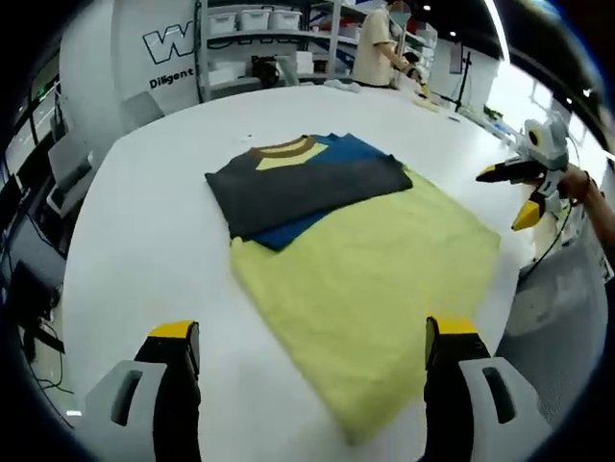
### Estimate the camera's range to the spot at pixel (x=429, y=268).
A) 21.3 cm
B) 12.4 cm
A

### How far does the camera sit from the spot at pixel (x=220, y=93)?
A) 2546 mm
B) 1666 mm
B

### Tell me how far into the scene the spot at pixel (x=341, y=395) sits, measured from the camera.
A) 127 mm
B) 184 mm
A

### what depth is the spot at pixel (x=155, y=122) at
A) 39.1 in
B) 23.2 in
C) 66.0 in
B

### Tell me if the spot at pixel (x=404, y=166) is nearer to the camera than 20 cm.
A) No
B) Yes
A

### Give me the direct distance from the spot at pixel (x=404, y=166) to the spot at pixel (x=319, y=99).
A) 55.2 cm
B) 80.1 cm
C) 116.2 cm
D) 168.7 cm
A

